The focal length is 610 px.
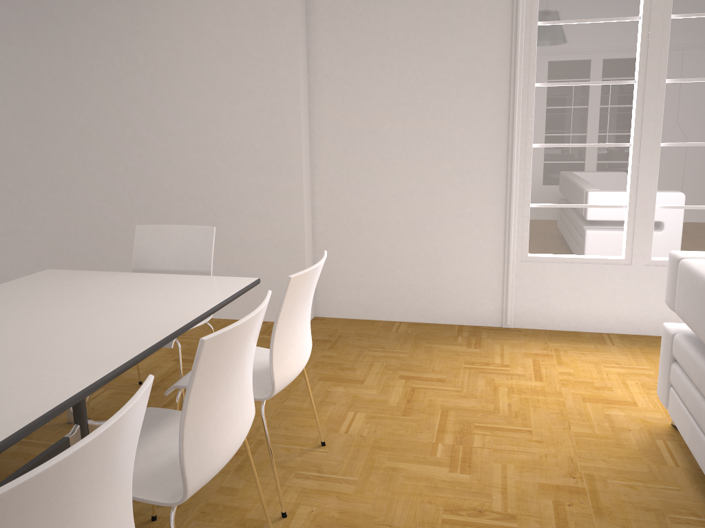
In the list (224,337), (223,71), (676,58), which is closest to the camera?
(224,337)

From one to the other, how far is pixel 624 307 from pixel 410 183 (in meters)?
1.71

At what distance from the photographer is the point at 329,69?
4355 millimetres

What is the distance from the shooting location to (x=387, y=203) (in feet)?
14.6

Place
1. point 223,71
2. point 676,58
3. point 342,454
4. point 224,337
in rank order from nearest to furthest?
1. point 224,337
2. point 342,454
3. point 676,58
4. point 223,71

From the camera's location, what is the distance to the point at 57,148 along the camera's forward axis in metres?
4.78

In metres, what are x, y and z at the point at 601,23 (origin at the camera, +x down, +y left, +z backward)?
(-1.47, -1.61, -3.95)

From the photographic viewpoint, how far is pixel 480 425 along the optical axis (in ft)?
9.78

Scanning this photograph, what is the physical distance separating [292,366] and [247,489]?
0.57 metres

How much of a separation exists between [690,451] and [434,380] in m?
1.31

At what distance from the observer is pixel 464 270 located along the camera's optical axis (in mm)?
4416

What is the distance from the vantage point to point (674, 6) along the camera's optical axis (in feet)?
12.6

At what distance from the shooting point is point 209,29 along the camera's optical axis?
14.2 ft

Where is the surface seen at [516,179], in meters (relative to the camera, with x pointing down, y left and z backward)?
(-0.50, -1.13, -4.19)

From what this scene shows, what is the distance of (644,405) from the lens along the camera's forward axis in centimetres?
317

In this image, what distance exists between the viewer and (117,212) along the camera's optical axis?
15.6 feet

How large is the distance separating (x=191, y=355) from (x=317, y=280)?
1.85 m

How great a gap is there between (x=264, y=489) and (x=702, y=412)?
174 cm

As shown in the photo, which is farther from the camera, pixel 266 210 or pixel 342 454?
pixel 266 210

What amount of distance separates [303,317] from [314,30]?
103 inches

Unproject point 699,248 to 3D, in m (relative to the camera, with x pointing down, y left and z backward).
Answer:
(-0.02, -2.31, -4.08)

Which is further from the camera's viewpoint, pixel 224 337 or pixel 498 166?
pixel 498 166
